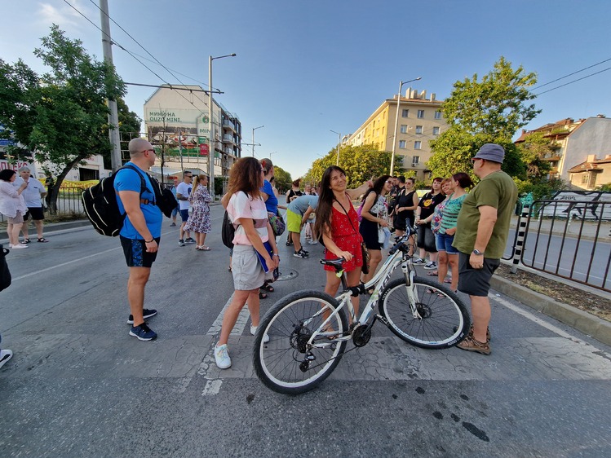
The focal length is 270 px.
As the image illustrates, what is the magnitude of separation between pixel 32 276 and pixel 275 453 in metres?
5.28

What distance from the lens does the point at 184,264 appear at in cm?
545

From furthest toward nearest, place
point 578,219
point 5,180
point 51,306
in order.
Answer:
point 578,219 → point 5,180 → point 51,306

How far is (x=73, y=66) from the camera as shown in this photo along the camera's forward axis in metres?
9.94

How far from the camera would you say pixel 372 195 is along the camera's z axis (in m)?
3.62

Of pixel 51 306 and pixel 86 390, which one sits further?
pixel 51 306

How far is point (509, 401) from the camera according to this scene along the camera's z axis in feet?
6.58

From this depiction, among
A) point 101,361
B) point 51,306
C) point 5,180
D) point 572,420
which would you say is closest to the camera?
point 572,420

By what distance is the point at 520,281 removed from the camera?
4374mm

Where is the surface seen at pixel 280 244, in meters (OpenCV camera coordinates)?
(-0.74, 0.47, 7.86)

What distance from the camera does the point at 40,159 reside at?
922 centimetres

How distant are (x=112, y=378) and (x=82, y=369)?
34cm

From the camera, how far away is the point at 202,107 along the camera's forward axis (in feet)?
149

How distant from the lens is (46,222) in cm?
960

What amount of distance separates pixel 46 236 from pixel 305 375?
9.67 metres

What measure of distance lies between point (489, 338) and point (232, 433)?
2.54 meters

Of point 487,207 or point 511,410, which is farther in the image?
point 487,207

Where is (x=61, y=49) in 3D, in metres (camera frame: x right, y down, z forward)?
(-8.73, -6.43, 9.59)

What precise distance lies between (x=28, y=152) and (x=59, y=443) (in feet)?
40.2

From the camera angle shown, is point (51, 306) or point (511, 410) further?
point (51, 306)

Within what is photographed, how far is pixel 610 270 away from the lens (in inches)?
248

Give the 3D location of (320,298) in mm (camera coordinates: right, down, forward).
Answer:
(122, 553, 2119)

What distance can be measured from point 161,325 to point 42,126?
10.1 metres
